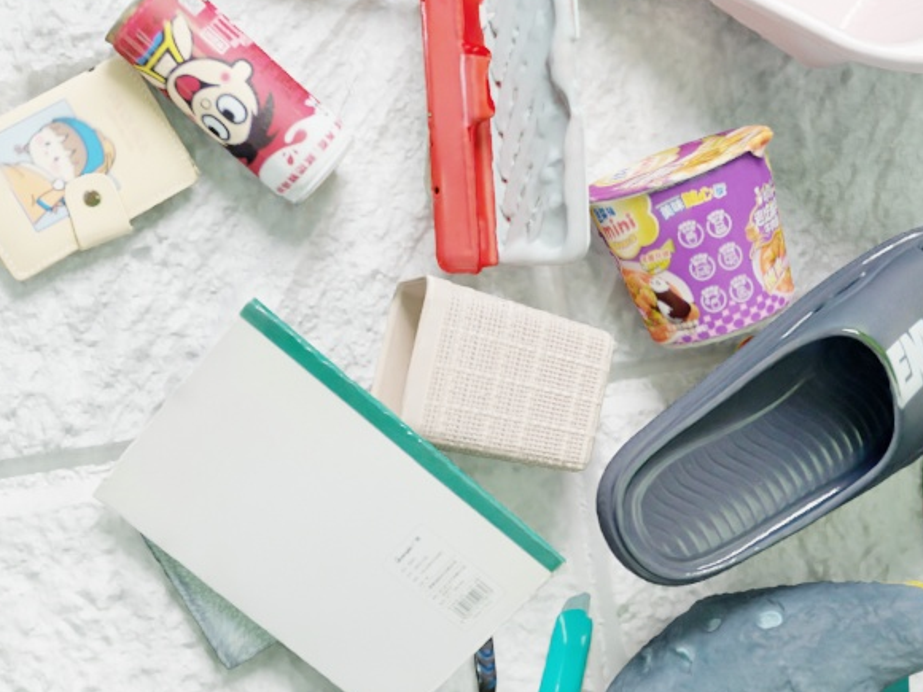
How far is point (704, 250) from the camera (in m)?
0.766
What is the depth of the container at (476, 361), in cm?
79.7
